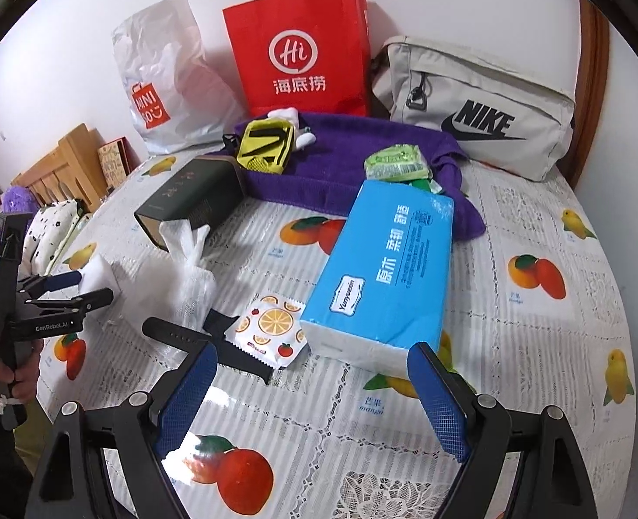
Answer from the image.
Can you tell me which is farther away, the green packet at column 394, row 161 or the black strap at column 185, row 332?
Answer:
the green packet
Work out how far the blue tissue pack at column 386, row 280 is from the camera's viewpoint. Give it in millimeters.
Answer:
approximately 167 mm
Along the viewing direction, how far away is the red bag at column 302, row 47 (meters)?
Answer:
approximately 0.343 m
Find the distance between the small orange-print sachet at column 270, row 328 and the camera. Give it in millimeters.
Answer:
approximately 209 mm
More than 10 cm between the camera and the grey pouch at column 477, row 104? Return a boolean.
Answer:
true
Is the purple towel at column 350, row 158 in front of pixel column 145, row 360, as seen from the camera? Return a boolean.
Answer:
false
